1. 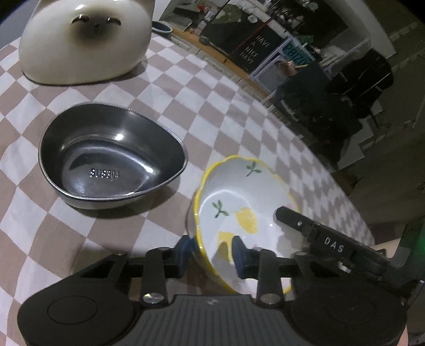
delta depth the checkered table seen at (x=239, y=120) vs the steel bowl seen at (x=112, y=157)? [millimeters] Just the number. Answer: 150
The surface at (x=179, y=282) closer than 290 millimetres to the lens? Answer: yep
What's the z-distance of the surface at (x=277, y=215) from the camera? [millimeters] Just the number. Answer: 226
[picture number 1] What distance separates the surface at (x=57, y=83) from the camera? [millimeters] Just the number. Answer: 149
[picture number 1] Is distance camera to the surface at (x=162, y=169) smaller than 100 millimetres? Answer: nope
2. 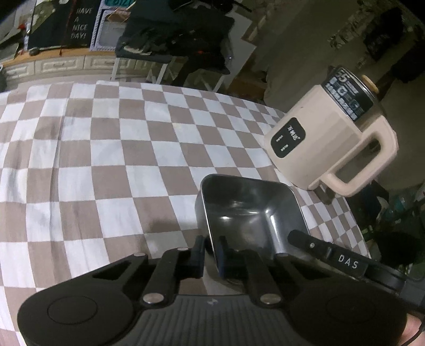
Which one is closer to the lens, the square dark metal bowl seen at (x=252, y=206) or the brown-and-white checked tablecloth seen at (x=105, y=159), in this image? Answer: brown-and-white checked tablecloth
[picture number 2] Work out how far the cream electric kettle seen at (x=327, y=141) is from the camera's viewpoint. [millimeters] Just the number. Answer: 266
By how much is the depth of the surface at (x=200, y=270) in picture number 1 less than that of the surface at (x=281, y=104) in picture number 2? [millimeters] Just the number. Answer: 2085
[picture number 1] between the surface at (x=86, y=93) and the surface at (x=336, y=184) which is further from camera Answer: surface at (x=336, y=184)
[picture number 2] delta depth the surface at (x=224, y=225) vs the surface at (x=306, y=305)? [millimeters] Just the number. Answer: 163
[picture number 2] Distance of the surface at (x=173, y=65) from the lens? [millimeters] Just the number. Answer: 1306
